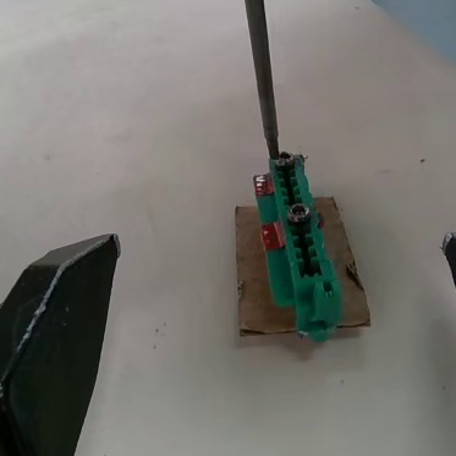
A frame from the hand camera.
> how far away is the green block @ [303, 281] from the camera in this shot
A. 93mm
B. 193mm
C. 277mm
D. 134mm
A. 93mm
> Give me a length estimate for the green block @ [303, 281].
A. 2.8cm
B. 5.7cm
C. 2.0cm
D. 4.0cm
D. 4.0cm
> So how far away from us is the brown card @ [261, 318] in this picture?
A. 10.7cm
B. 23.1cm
A. 10.7cm
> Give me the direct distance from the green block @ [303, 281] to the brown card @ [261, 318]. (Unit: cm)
1.9cm
